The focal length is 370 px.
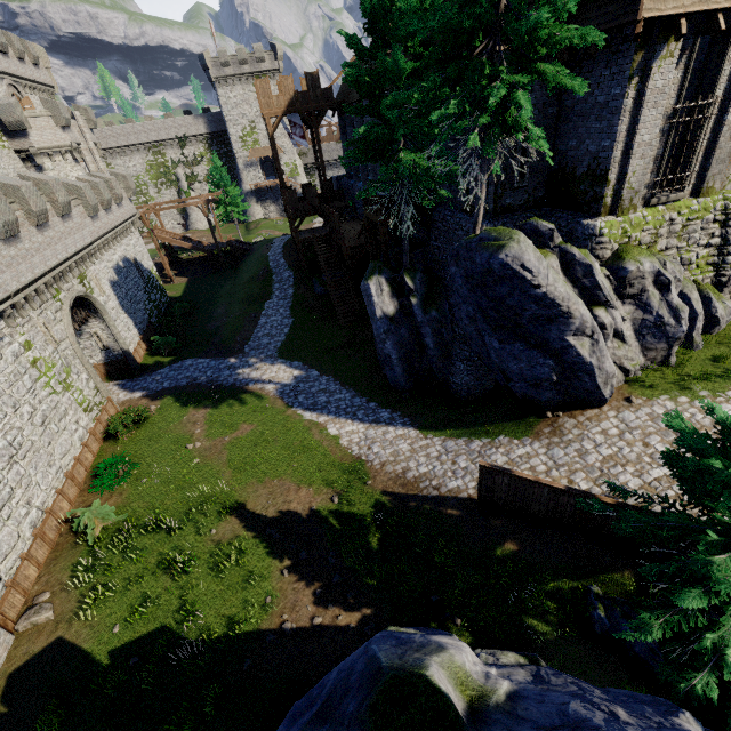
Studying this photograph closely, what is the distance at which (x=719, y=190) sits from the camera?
14.6 metres

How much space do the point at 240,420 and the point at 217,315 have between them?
15.1 meters

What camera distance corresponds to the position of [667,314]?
43.8ft

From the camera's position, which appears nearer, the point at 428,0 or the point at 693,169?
the point at 428,0

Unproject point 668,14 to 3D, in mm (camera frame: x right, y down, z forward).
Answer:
(8718, -10097, 10508)

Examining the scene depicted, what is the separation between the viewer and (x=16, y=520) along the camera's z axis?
13.6 metres

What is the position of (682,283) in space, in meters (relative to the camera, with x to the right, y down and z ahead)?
(12.92, -3.33, 14.90)

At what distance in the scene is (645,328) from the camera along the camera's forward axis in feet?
44.9

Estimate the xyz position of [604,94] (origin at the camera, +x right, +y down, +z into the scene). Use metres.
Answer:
(8.19, -9.28, 12.51)

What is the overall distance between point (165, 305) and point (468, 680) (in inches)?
1516

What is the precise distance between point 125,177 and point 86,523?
30005 millimetres

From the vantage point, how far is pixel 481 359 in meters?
16.2

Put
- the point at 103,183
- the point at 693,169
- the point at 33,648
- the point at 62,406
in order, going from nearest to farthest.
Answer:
the point at 33,648 < the point at 693,169 < the point at 62,406 < the point at 103,183

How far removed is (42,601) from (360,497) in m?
11.5

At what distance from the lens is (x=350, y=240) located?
2820 centimetres

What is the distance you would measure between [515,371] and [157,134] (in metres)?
67.9

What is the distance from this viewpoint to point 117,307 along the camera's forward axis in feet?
84.7

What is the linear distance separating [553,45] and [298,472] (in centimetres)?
1637

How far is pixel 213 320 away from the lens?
31.0 metres

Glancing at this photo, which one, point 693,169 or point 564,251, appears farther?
point 693,169

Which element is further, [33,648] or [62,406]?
[62,406]

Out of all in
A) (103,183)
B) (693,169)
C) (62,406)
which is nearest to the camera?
(693,169)

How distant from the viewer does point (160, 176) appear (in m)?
60.0
